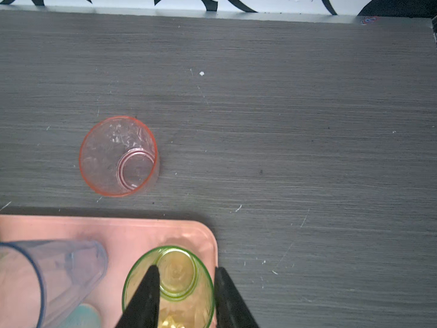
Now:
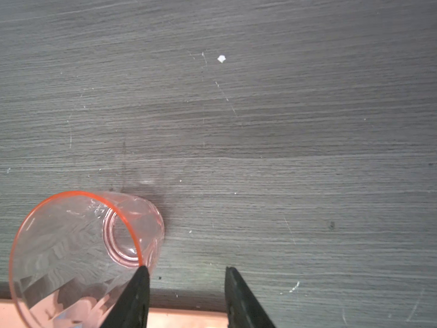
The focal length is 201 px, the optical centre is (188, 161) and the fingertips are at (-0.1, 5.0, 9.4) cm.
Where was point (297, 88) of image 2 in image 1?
[244, 94]
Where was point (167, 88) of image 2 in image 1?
[167, 86]
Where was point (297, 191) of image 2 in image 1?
[242, 151]
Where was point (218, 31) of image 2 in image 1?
[201, 58]
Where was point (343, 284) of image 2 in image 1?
[266, 206]
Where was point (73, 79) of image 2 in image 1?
[104, 74]
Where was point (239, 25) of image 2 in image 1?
[213, 57]
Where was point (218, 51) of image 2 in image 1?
[200, 69]
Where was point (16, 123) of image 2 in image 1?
[58, 98]
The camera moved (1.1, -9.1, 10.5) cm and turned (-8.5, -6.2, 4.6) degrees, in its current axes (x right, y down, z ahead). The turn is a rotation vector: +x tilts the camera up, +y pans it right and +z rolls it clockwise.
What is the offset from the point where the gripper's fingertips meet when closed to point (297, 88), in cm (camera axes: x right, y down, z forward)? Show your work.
In image 1: (244, 94)
Lens distortion: small, but non-square pixels can throw off triangulation
Depth by eye ≈ 19.0 cm
Right of the camera ≈ 10.4 cm
Down from the camera ≈ -6.5 cm
Offset = (right, down, depth) - fingertips = (10.4, -6.5, 19.0) - (-0.1, 5.0, 9.4) = (10.5, -11.5, 9.6) cm
Between the fingers? no
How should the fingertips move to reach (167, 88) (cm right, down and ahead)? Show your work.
In image 1: (167, 86)
Lens distortion: small, but non-square pixels can throw off triangulation
Depth by eye ≈ 20.9 cm
Right of the camera ≈ -2.2 cm
Down from the camera ≈ -7.1 cm
Offset = (right, down, depth) - fingertips = (-2.2, -7.1, 20.9) - (-0.1, 5.0, 9.4) = (-2.1, -12.1, 11.5) cm
Between the fingers? no
